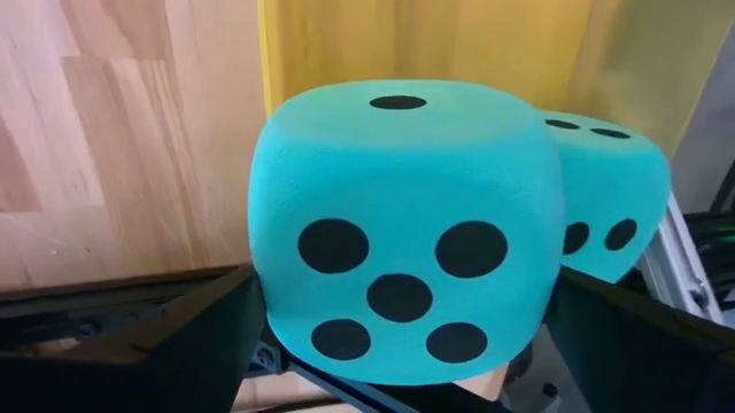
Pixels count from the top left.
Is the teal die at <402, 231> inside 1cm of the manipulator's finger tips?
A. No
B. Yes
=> A
